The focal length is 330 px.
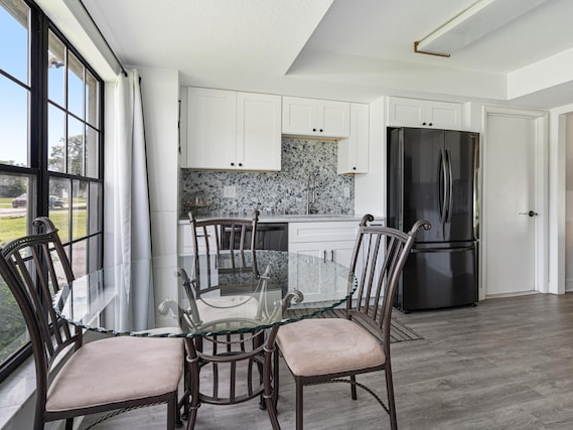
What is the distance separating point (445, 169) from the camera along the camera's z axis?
3340mm

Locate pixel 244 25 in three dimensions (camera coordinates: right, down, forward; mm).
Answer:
(-273, -1218, 2114)

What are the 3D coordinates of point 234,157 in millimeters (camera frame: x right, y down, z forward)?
(-528, -577, 3302)

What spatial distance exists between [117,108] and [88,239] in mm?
1003

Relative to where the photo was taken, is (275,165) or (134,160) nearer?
(134,160)

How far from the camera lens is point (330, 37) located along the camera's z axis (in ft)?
9.07

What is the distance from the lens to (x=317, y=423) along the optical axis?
5.43 feet

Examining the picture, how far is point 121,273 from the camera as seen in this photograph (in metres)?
1.71

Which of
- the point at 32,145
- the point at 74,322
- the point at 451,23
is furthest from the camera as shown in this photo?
the point at 451,23

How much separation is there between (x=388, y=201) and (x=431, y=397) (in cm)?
200

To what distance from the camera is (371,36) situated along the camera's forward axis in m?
2.76

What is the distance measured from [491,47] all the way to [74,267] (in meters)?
3.81

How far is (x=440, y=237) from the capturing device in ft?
11.1

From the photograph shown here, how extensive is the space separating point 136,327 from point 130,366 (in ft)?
0.93

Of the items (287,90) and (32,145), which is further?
(287,90)

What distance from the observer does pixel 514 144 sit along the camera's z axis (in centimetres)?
393

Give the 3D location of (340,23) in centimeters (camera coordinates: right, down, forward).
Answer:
(42, -148, 254)

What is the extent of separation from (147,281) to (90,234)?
3.58ft

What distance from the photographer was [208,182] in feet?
11.7

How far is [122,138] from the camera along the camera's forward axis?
2.48m

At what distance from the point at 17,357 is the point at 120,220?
1.22 m

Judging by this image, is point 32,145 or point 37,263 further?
point 32,145

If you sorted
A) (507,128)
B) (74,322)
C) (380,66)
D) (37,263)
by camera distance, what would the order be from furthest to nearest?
(507,128) > (380,66) > (37,263) > (74,322)
